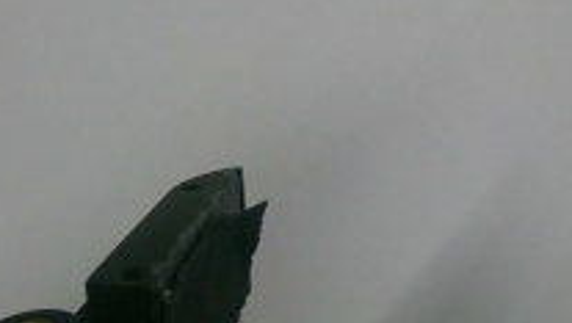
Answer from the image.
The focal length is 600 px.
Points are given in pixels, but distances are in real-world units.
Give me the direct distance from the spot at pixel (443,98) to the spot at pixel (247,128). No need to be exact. Around 6cm.
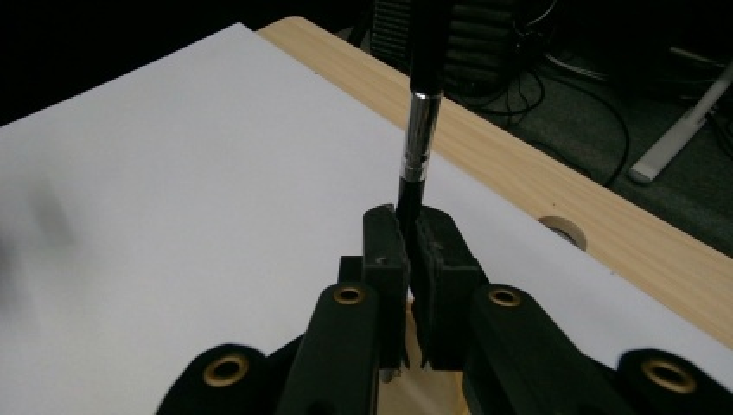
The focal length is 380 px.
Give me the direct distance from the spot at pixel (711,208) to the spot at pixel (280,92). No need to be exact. Around 142cm.
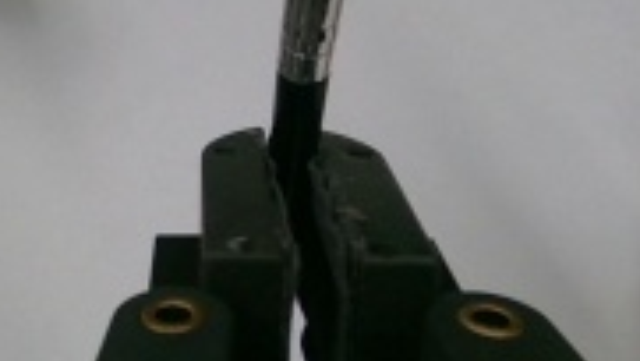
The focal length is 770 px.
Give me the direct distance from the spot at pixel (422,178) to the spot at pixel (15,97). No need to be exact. Around 18cm.
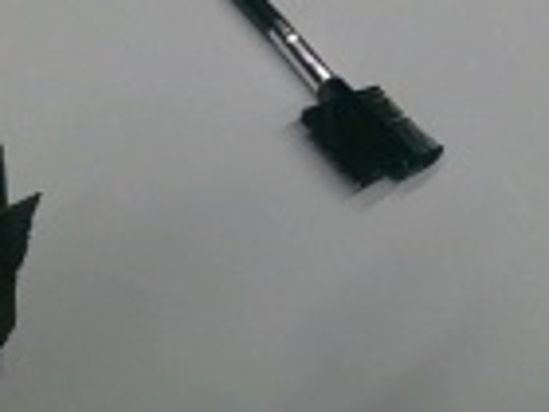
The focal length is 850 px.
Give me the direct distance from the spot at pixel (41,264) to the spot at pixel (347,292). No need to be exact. Around 6cm.
